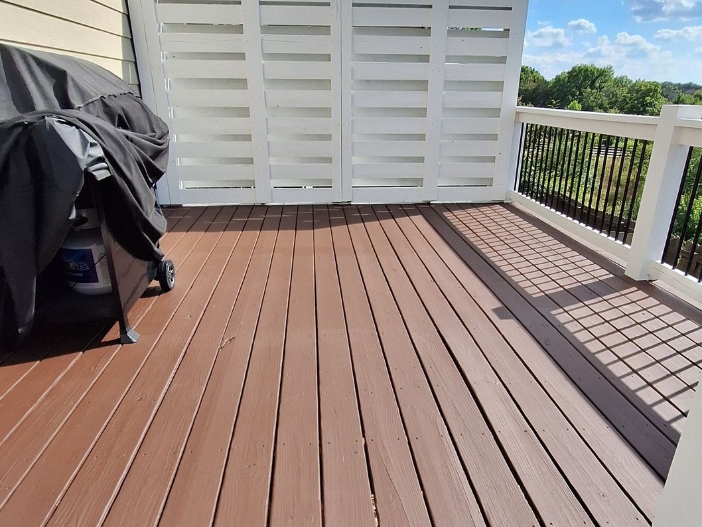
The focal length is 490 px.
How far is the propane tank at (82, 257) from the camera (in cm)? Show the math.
Edge pixels: (77, 210), (94, 295)
Actual size: about 35.9 cm
Size in the image = sqrt((94 - 77)^2 + (295 - 210)^2) = 87 px
Depth = focal length * actual size / size in the image = 490 * 35.9 / 87 = 202.2 cm
